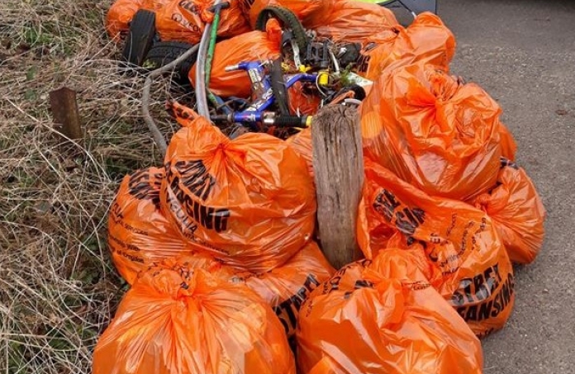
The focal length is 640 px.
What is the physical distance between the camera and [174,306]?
2.05 m

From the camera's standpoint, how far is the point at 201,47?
3.96 m

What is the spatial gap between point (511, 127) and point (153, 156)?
2.30 metres

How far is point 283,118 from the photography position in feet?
10.6

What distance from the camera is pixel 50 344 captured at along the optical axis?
2512 millimetres

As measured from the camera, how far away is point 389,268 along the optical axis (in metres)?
2.45

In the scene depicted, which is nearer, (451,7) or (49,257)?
(49,257)

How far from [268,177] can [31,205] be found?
3.98ft

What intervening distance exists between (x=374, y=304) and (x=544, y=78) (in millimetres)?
3311

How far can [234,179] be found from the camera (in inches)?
99.6

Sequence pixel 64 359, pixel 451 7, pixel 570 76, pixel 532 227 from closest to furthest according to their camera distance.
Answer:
pixel 64 359
pixel 532 227
pixel 570 76
pixel 451 7

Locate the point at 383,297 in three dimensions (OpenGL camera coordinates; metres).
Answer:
(0.33, -0.38, -2.18)

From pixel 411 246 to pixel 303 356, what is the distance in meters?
0.73

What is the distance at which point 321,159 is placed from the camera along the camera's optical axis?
2494 millimetres

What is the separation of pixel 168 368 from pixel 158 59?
8.75 ft

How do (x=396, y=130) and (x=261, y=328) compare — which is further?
(x=396, y=130)

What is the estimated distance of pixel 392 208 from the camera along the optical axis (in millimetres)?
2773

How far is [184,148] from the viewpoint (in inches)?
105

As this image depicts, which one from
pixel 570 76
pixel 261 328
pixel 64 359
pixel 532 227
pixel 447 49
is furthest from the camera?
pixel 570 76

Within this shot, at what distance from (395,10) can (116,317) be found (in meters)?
3.58

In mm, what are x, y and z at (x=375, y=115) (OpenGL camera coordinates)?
(400, 323, -2908)

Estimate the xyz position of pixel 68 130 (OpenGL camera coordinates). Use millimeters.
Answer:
(-1103, 287, -3234)

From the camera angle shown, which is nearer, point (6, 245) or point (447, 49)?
point (6, 245)
